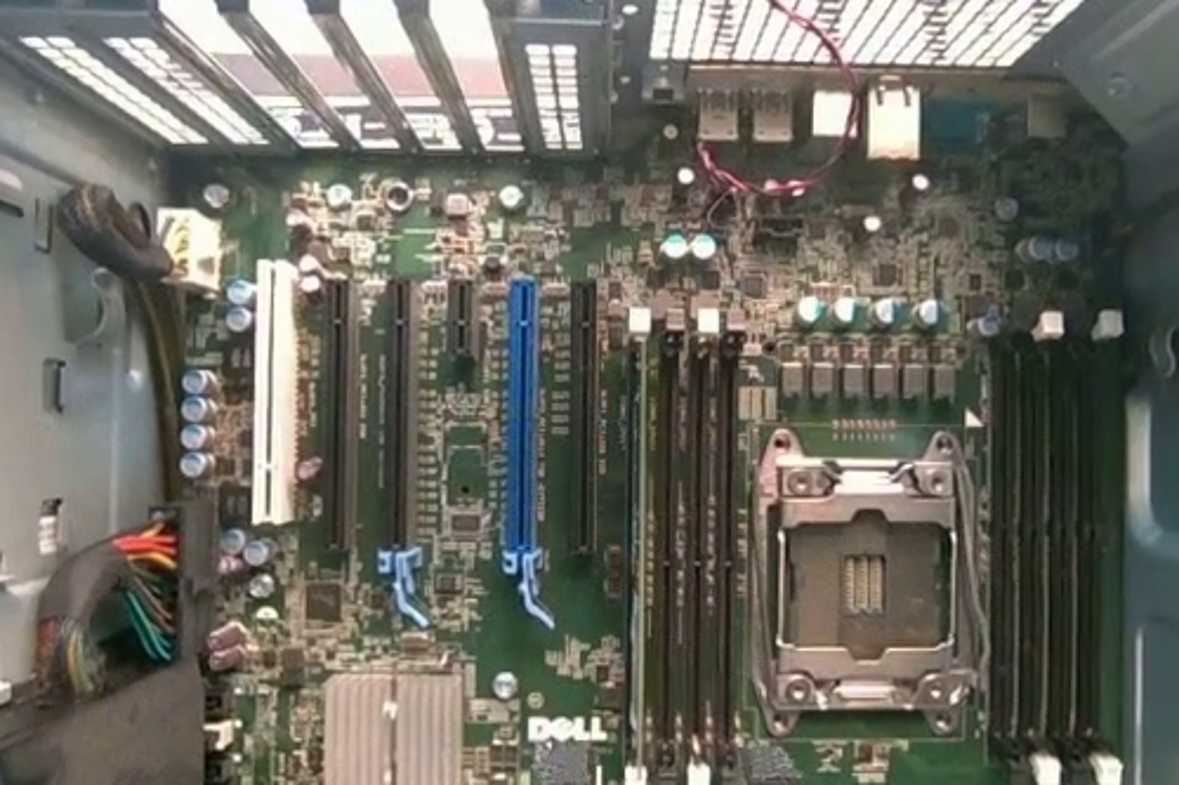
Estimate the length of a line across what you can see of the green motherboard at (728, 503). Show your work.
Real size ≈ 30.9 cm
Opposite edges: (221, 514), (1120, 496)
Size in pixels = √((1120 − 221)² + (514 − 496)²) = 899 px
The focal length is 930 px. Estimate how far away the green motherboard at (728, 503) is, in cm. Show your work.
Distance = focal length × real size ÷ size in pixels = 930 × 30.9 ÷ 899 = 32.0 cm
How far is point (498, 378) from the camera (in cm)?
31.9
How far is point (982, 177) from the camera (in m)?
0.324
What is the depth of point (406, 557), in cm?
30.4
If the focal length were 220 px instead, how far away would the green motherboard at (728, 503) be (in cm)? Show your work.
Distance = focal length × real size ÷ size in pixels = 220 × 30.9 ÷ 899 = 7.6 cm
